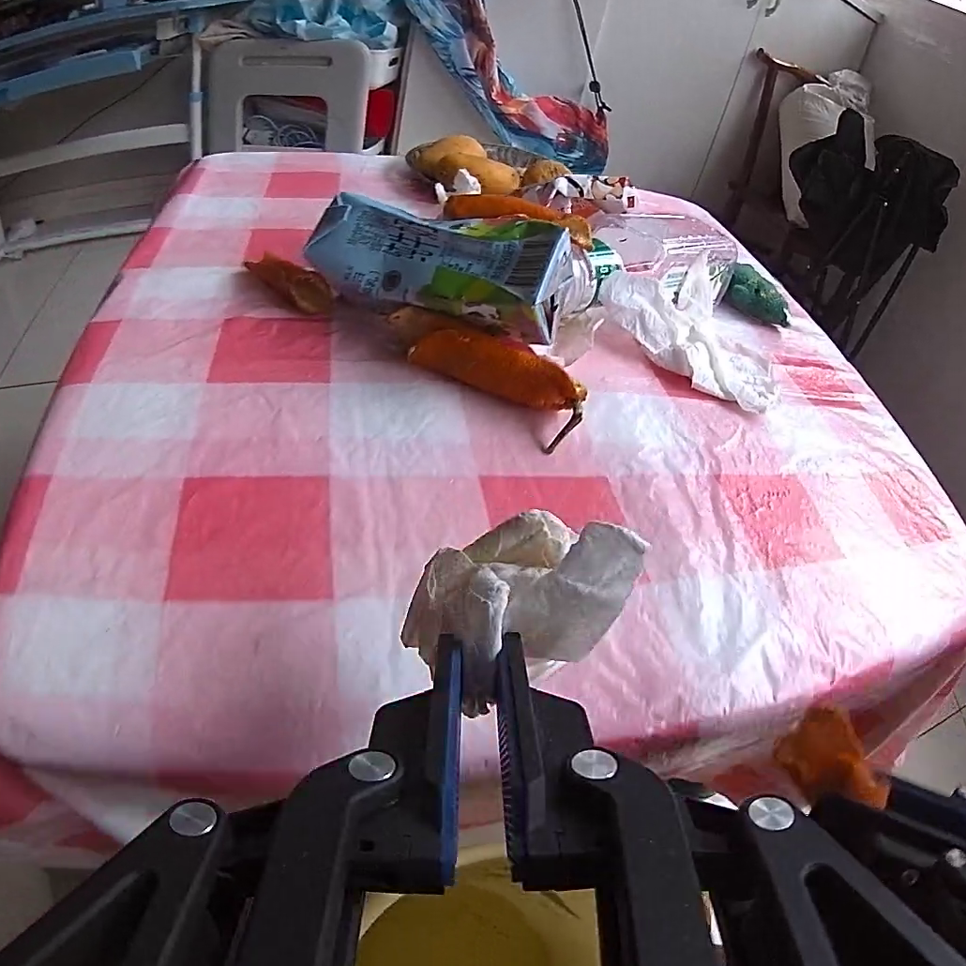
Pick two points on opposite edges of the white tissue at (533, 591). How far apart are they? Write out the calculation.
Physical size ~ 5.7 cm
Opposite edges: (420, 654), (636, 534)
Apparent size = sqrt((636 - 420)**2 + (654 - 534)**2) = 247 px
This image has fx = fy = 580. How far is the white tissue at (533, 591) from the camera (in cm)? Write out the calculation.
Depth = focal length * physical size / apparent size = 580 * 5.7 / 247 = 13.4 cm
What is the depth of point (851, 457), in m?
0.286
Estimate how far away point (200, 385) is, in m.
0.229
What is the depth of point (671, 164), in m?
1.239
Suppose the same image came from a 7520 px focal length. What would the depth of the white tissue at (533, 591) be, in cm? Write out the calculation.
Depth = focal length * physical size / apparent size = 7520 * 5.7 / 247 = 173.5 cm
